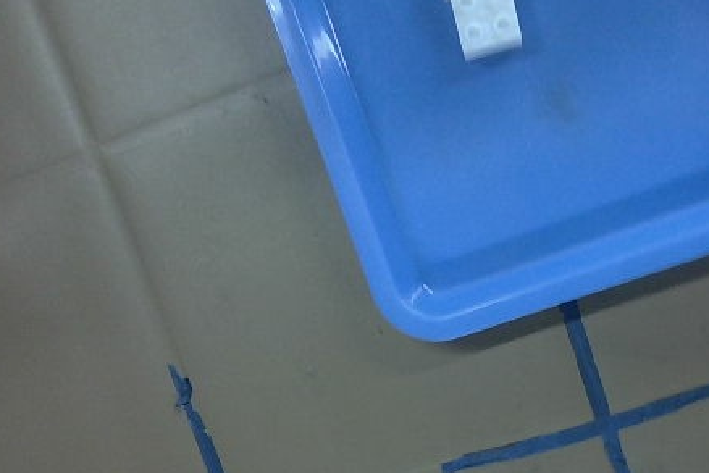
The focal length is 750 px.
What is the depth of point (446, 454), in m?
0.453
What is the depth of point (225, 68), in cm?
43.0
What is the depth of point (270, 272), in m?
0.446
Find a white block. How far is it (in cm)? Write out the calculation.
Position in the image: (485, 5)
Opposite edges: (457, 25), (513, 9)
Apparent size = sqrt((513 - 457)^2 + (25 - 9)^2) = 58 px
Actual size: about 3.0 cm
Distance = focal length * actual size / apparent size = 750 * 3.0 / 58 = 38.8 cm
